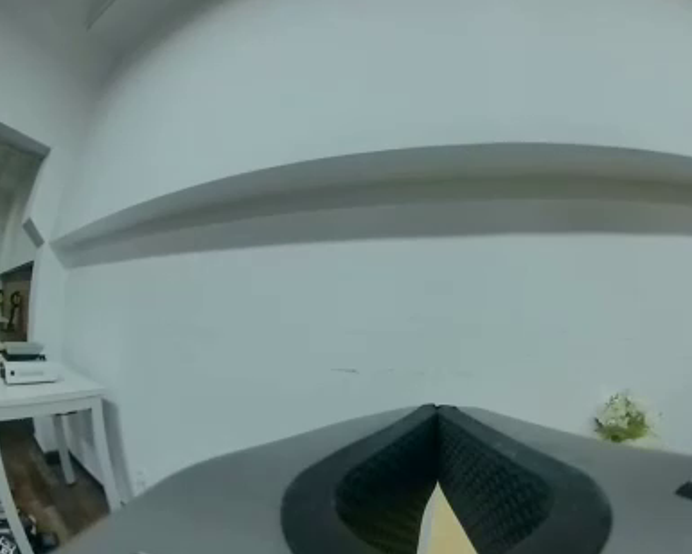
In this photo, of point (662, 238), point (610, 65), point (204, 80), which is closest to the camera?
point (610, 65)

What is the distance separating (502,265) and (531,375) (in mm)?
267

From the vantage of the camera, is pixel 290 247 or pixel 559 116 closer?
pixel 559 116

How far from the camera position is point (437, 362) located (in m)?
0.583

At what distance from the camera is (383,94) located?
21.67 inches

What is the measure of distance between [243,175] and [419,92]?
1.564 ft

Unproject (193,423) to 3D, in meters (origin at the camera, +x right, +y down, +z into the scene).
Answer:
(-0.541, 0.482, 0.855)

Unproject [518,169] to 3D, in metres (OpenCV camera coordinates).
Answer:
(0.391, -0.261, 0.524)

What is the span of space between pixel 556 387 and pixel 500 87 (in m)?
0.692

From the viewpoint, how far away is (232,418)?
78.9 centimetres

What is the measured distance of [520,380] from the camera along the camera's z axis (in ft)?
1.638

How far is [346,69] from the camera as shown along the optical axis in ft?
1.971

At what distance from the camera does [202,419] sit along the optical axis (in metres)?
0.839

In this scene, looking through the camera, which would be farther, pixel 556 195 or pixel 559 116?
pixel 556 195

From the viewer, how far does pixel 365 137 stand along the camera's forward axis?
1.831 ft

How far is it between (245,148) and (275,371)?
1.958 feet

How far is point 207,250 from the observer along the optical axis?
3.007 feet

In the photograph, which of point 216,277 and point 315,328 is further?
point 216,277

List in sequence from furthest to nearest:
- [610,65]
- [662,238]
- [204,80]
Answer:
[204,80] > [662,238] > [610,65]

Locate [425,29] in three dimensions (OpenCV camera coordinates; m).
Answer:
(0.155, -0.629, 0.527)

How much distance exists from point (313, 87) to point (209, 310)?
714 millimetres

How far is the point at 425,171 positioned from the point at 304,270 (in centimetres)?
40.5

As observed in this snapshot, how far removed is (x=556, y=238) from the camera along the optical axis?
0.506 m
